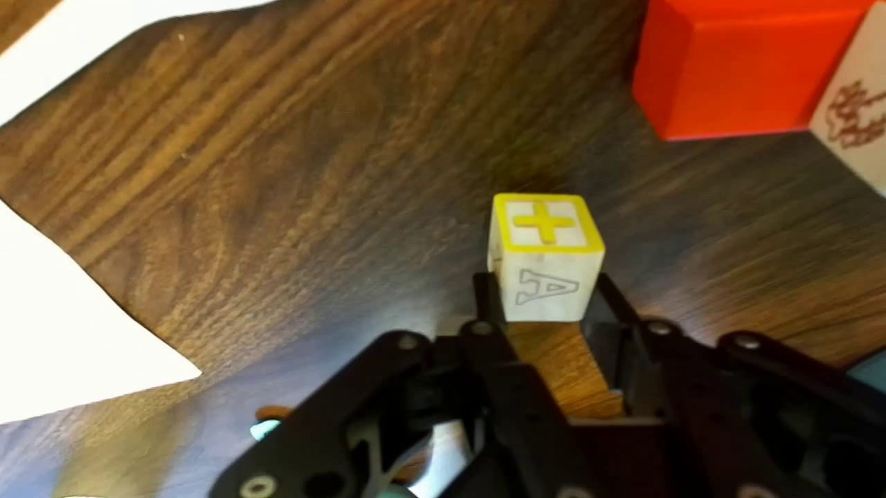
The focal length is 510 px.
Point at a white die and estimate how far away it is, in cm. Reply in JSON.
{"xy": [545, 243], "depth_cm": 14.6}
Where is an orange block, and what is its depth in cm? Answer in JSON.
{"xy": [739, 56], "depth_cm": 11.3}
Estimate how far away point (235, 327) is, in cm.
21.4
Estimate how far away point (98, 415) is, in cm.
25.5
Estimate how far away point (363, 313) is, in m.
0.211
